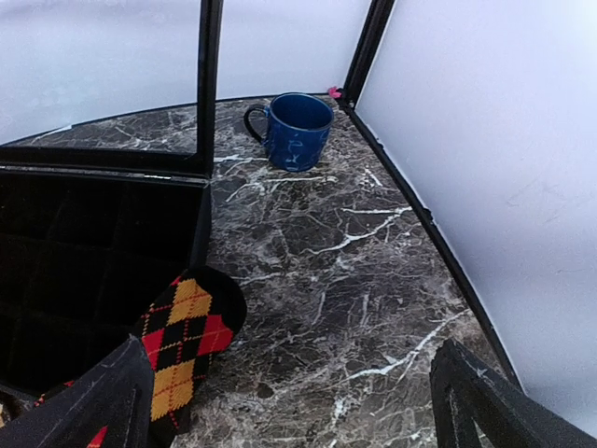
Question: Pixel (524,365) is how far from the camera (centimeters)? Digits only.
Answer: 34.7

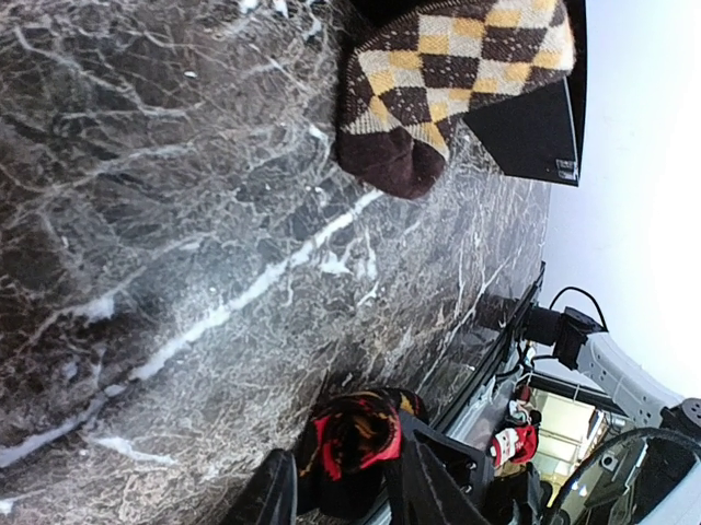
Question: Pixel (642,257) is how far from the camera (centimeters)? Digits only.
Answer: 61.3

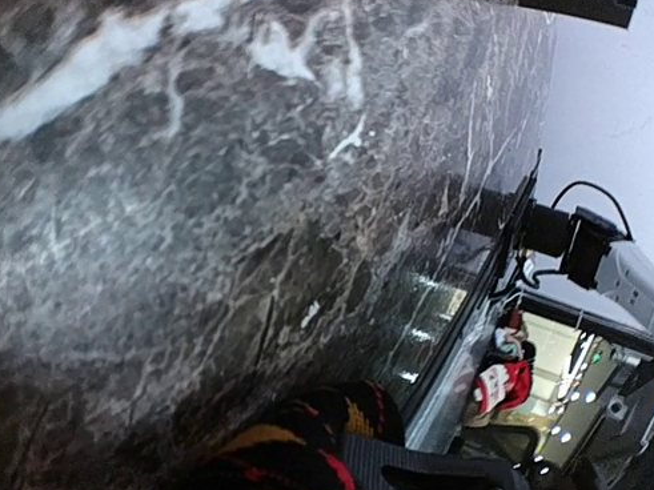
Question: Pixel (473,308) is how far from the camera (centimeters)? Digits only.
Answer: 41.7

